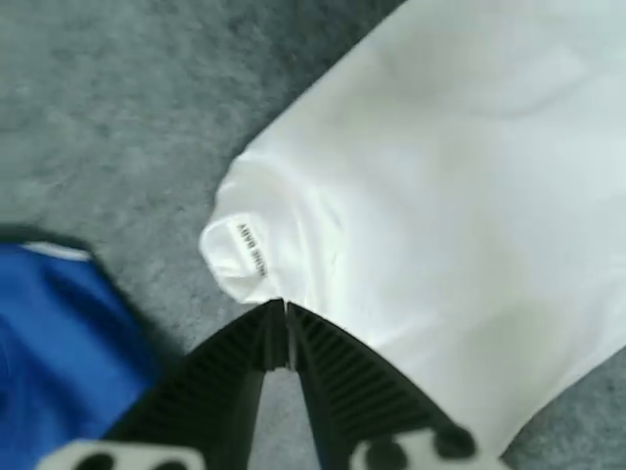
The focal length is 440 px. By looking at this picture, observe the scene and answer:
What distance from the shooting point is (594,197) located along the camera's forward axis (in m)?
0.197

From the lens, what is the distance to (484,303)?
0.215 m

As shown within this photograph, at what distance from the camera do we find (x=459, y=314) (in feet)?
0.714

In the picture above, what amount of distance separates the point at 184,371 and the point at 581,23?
7.50 inches

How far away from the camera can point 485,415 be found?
23.5 cm

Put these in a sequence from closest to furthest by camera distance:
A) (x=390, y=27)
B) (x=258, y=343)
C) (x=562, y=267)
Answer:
(x=258, y=343) < (x=390, y=27) < (x=562, y=267)

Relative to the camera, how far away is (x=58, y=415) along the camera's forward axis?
19.2cm

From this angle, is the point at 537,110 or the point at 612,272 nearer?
the point at 537,110

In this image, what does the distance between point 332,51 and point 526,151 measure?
0.093m

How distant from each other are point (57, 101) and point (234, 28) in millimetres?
81

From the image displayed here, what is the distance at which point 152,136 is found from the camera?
0.628ft

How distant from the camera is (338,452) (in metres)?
0.081

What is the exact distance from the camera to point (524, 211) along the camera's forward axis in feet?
0.654

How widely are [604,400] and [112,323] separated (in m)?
0.253

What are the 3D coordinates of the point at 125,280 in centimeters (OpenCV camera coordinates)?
(-8.9, 2.1, 21.3)

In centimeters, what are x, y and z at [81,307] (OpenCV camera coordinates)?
(-10.2, 3.2, 19.7)

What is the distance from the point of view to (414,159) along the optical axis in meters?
0.192

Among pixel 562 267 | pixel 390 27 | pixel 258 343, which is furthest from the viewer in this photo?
pixel 562 267

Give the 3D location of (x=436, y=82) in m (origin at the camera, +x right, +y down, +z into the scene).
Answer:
(0.051, -0.063, 0.181)

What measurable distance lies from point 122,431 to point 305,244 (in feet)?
0.433

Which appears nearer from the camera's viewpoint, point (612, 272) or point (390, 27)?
point (390, 27)

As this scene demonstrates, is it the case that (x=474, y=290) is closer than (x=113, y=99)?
No

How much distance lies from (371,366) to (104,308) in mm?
150
